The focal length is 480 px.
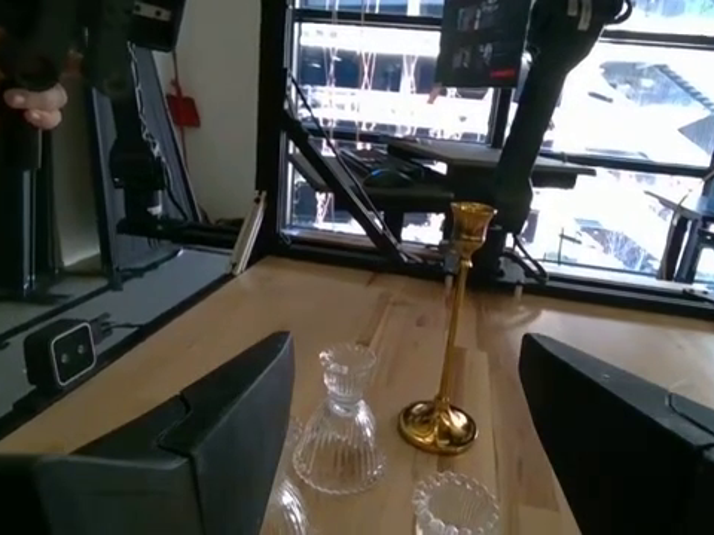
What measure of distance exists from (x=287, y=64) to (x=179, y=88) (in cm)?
322.8

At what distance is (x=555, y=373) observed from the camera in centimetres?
8.8

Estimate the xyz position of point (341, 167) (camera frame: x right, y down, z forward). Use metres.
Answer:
(-0.026, -0.171, 0.824)

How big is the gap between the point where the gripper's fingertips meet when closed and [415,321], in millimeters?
504

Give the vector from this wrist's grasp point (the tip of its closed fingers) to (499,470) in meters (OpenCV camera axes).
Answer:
(0.094, 0.135, 0.251)

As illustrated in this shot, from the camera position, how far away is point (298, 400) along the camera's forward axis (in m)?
0.426

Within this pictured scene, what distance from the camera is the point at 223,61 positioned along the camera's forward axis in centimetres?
347.5

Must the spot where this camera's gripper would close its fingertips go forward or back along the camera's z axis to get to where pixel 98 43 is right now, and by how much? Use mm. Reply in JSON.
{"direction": "forward", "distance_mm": 259}

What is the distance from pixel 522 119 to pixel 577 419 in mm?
631

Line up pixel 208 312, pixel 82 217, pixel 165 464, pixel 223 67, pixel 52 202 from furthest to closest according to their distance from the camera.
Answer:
pixel 223 67 > pixel 82 217 > pixel 52 202 > pixel 208 312 > pixel 165 464

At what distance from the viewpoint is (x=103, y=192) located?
107.57 inches

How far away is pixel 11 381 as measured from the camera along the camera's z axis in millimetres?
1765

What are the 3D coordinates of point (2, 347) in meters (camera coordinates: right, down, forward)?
(-1.446, 0.324, 1.990)

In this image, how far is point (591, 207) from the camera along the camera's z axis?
322.8cm

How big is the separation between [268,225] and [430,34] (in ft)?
10.131

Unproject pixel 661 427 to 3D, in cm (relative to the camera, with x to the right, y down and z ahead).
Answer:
(4.0, 2.1, 6.2)

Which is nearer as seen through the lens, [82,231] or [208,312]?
[208,312]

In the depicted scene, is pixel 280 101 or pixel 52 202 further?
pixel 52 202

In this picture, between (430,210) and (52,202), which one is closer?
(430,210)

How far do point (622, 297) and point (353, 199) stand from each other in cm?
43.6

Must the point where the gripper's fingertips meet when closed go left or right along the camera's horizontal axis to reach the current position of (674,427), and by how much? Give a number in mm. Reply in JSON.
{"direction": "right", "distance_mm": 28}

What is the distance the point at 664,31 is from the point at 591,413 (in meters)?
3.971

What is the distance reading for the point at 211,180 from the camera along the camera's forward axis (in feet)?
12.151

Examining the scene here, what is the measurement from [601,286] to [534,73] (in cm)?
35.4

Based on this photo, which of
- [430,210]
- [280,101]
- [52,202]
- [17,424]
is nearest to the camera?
[17,424]

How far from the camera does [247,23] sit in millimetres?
3384

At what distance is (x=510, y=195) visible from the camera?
0.692 meters
